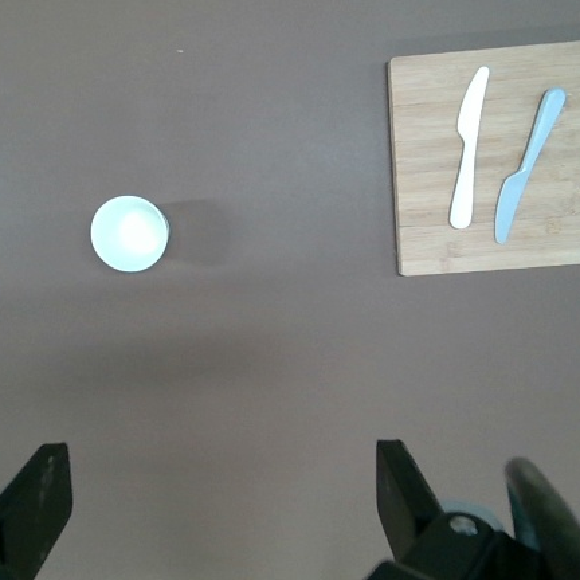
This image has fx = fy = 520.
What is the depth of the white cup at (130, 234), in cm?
52.0
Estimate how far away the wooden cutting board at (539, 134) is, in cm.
55.8
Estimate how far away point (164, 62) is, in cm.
58.2
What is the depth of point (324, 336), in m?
0.60
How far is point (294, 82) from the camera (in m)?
0.58
